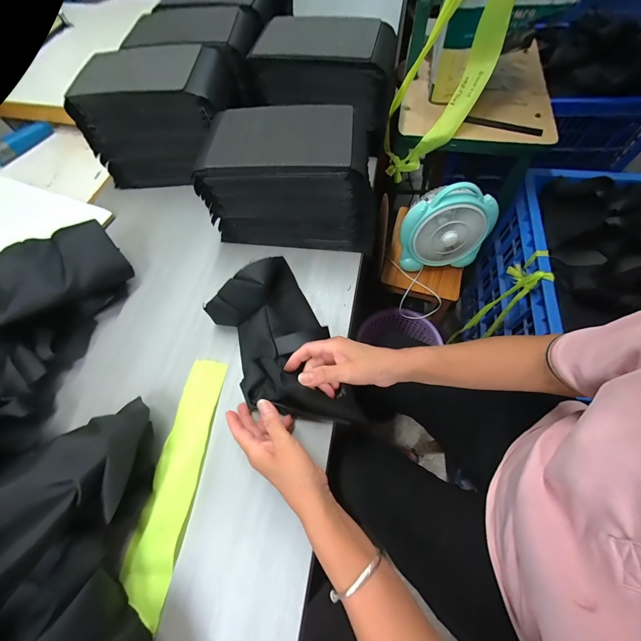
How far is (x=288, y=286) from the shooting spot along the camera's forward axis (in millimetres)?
454

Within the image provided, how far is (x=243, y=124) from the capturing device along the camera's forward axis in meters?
0.46

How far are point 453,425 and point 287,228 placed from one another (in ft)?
1.43

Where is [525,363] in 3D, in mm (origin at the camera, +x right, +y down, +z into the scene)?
(260, 54, 372)

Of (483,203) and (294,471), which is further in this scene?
(483,203)

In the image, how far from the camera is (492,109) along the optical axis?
27.81 inches

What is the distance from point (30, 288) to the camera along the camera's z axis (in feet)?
1.40

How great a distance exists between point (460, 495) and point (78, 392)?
0.62 metres

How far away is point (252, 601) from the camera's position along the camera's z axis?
1.113ft

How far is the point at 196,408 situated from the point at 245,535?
0.580 feet

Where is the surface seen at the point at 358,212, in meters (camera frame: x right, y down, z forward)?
(0.063, -0.179, 0.486)

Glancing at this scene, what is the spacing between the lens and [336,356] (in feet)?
1.24

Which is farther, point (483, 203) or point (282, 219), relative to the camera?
point (483, 203)

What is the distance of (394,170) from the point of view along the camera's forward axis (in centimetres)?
73.7

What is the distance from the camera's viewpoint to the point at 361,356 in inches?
14.31

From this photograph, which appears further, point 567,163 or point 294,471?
point 567,163

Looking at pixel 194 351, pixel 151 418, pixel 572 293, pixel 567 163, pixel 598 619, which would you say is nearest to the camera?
pixel 598 619

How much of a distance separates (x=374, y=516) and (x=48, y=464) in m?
0.42

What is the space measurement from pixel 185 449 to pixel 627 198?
1117 millimetres

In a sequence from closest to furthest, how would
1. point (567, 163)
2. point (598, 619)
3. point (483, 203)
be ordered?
point (598, 619) < point (483, 203) < point (567, 163)

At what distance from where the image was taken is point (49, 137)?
0.77m

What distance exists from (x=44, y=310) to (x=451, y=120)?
2.795ft

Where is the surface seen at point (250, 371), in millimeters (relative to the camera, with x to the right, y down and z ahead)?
(-102, 74, 426)
